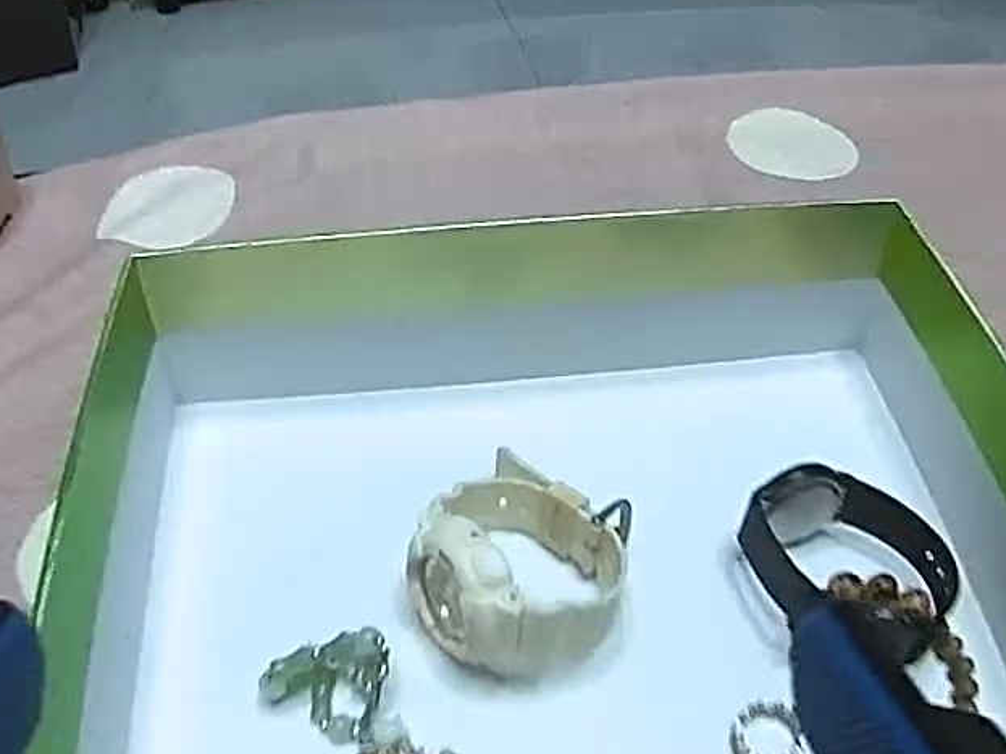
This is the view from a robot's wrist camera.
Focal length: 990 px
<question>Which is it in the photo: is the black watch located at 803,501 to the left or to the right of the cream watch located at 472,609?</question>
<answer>Right</answer>
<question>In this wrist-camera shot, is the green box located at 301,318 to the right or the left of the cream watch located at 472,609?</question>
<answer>Left</answer>
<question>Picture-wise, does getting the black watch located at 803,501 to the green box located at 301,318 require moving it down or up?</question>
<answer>Up</answer>
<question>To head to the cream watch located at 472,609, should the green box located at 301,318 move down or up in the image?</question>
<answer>Down</answer>
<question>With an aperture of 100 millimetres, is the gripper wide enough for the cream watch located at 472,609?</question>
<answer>Yes</answer>
